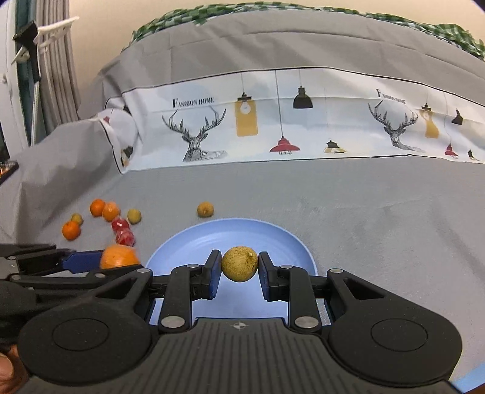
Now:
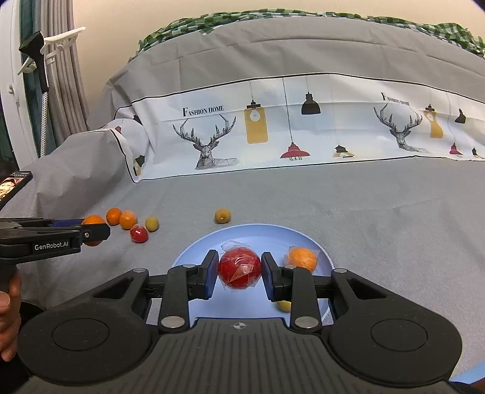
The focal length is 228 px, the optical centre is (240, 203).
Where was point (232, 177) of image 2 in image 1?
[218, 170]
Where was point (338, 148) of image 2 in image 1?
[330, 143]
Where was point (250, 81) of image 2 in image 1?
[241, 73]
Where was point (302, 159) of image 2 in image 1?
[292, 153]
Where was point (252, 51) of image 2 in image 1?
[245, 43]
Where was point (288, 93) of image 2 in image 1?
[280, 86]
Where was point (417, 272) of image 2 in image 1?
[406, 276]
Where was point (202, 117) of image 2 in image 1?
[192, 108]
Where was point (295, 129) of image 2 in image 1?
[286, 123]
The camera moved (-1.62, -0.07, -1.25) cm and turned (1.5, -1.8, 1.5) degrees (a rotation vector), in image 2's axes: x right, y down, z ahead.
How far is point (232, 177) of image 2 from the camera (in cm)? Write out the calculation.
In image 1: (218, 170)
Lens distortion: small
Corrected for the turn = (218, 170) rotated by (-1.5, 1.8, -1.5) degrees = (224, 177)
Parallax in x = 224 - 232 = -8 px, too small to triangulate
Depth by eye ≈ 54.5 cm
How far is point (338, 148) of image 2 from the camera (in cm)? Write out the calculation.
In image 1: (330, 143)
Lens distortion: too large to triangulate
Depth by eye ≈ 59.4 cm
